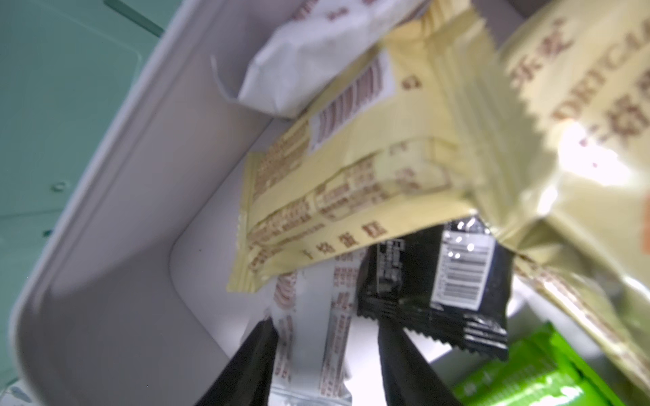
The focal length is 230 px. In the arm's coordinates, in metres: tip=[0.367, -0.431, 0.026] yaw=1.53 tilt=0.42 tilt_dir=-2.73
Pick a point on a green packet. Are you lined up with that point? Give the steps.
Green packet: pixel (545, 375)
Going straight down, the gripper lands at: (324, 331)
Offset right in the image ≈ 0.079 m
Offset up in the image ≈ -0.005 m
Image right, in the arm's axes = (cos(yaw), sin(yaw)) = (cos(1.53), sin(1.53)) = (0.041, 0.999)
Image up, in the arm's axes = (-sin(yaw), cos(yaw)) = (-0.999, 0.041)
Move = offset right × image right + offset up × image up = 0.079 × (0.041, 0.999) + (-0.005) × (-0.999, 0.041) = (0.008, 0.079) m
Goal = tip + move = (0.367, -0.431) + (0.008, 0.079) = (0.375, -0.352) m
Length of the move = √(0.008² + 0.079²) = 0.079 m
Lined up (within 0.02 m)? 0.079 ≥ 0.02, so no
